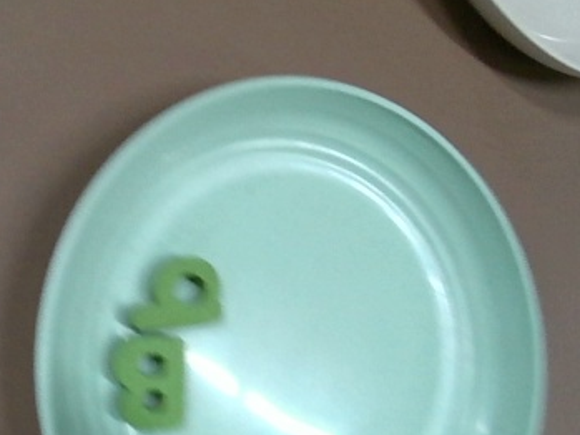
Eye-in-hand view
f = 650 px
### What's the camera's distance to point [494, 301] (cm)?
27.8 centimetres.

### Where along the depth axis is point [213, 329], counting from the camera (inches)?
9.1 inches.

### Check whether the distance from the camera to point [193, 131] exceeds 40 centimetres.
No.

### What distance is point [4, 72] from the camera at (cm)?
21.4 centimetres.

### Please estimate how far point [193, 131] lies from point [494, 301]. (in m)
0.145 metres.

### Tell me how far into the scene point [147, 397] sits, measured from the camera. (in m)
0.211 metres.

